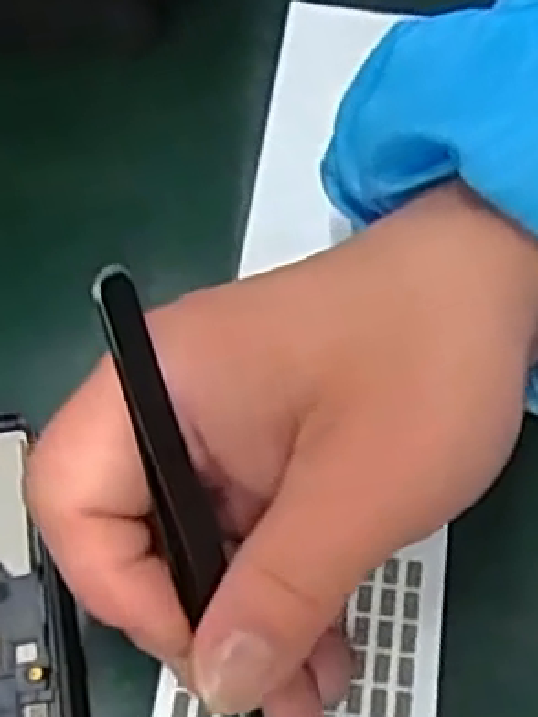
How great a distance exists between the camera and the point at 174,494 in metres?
0.207

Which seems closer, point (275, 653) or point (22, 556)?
point (275, 653)

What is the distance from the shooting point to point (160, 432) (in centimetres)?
20.4

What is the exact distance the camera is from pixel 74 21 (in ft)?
1.160

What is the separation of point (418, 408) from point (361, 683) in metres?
0.074

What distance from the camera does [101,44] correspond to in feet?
1.186

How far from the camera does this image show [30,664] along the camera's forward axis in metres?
0.217

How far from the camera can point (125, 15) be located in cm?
35.2

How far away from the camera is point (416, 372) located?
209 mm

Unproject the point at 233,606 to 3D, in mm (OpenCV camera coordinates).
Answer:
(-7, 47, 202)

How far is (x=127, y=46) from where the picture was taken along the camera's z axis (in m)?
0.362

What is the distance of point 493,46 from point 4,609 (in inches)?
6.31

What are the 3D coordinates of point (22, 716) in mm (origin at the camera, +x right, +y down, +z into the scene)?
(-50, 73, 212)

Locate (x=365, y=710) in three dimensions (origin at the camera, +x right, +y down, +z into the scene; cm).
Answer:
(2.2, 8.0, 24.1)

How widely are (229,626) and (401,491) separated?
42mm

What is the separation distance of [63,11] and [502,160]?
7.47 inches

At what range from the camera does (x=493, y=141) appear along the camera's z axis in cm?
22.0

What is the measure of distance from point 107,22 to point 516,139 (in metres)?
0.182

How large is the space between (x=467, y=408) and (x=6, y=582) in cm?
10.4
